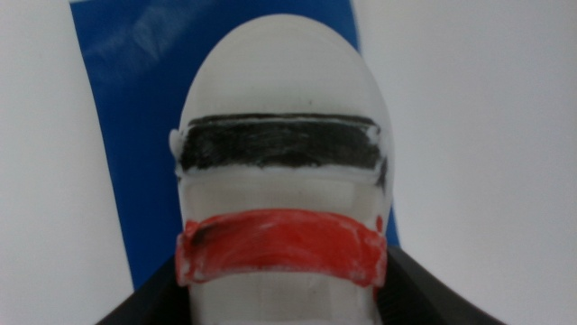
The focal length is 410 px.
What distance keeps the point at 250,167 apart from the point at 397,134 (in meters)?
0.136

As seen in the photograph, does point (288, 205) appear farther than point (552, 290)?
No

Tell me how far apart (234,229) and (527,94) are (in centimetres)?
18.2

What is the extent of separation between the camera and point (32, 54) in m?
0.190

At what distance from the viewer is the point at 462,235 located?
20.7cm

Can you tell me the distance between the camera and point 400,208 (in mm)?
209

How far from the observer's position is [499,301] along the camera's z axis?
0.208 m

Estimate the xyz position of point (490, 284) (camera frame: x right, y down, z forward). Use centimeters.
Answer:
(10.2, 6.2, 20.7)

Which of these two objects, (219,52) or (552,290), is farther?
(552,290)

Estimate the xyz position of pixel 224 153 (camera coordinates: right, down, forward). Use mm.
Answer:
(-14, -2, 89)

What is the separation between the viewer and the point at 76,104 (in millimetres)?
194

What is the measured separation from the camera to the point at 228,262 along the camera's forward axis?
0.083 meters

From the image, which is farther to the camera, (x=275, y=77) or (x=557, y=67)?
(x=557, y=67)

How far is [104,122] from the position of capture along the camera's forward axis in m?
0.196

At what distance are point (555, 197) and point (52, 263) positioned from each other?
248 millimetres

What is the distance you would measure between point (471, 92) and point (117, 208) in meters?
0.182

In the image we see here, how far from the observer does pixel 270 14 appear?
20.4 cm

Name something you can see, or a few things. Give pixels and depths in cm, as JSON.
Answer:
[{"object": "shoe", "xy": [281, 189], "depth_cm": 8.7}]
